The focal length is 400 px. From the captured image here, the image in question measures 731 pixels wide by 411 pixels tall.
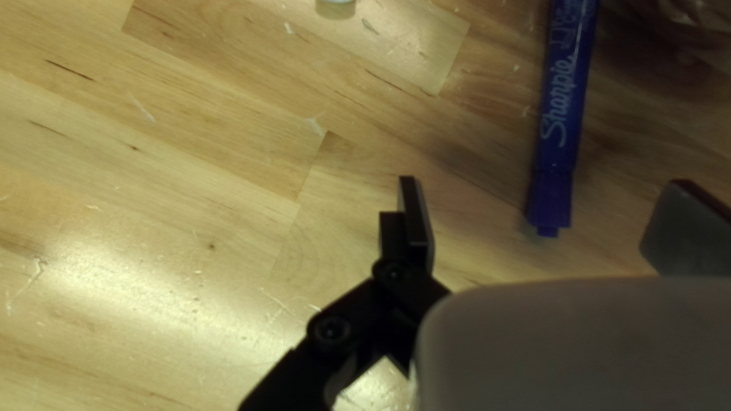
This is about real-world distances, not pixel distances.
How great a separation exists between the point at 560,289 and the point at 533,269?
124 mm

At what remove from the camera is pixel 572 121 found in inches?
6.78

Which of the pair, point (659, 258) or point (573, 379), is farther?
point (659, 258)

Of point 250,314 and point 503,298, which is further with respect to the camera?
point 250,314

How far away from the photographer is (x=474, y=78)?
0.18 meters

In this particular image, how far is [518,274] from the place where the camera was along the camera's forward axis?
0.19m

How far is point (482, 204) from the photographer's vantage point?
0.19 meters

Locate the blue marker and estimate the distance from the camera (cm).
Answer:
(562, 106), 17.2 cm

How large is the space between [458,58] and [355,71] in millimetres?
47

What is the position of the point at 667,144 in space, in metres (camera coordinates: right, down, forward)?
(0.145, -0.028, 0.192)

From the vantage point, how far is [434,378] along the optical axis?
0.07 meters

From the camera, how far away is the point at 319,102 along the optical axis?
0.18m

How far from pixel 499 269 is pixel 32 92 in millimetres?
219

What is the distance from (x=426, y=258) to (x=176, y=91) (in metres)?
0.13

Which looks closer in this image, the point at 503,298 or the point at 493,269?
the point at 503,298

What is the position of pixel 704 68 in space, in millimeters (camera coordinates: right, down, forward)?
(162, -64, 191)

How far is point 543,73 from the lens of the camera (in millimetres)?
185

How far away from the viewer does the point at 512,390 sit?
0.202ft
